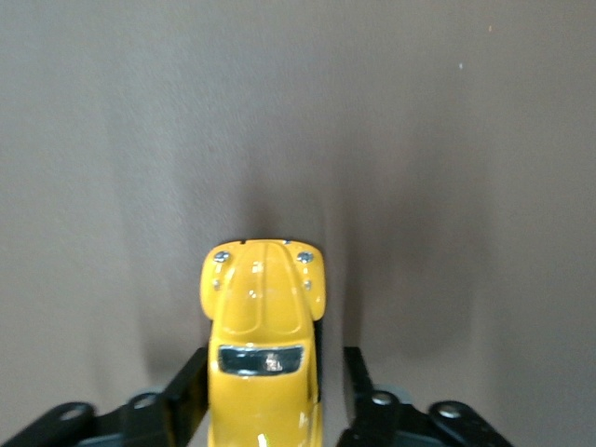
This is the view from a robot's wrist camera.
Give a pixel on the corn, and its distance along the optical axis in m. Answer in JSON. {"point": null, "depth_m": null}
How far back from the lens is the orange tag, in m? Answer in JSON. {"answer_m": null}
